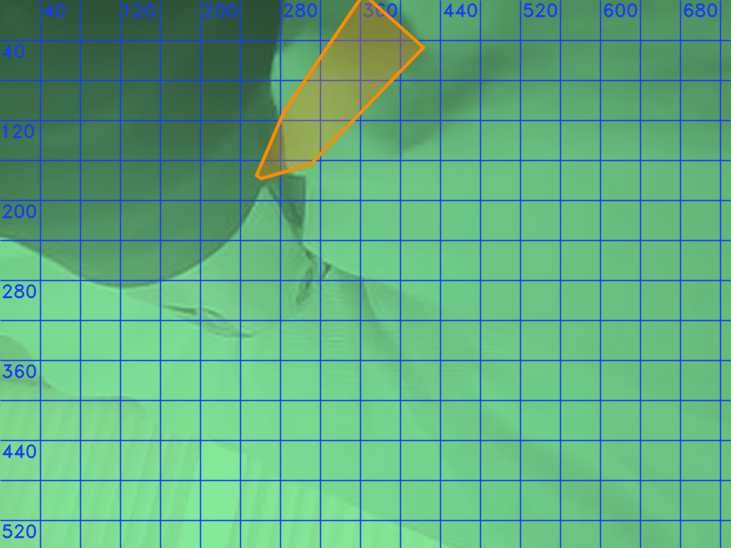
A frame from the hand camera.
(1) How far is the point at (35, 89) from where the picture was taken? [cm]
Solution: About 7.9 cm
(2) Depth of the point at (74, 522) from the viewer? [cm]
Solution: About 200.6 cm
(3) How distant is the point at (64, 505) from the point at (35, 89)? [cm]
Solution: About 219.4 cm
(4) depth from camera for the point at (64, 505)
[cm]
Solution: About 202.5 cm
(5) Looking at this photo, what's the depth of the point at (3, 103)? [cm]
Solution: About 8.0 cm
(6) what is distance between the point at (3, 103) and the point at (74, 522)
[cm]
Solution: About 217.5 cm
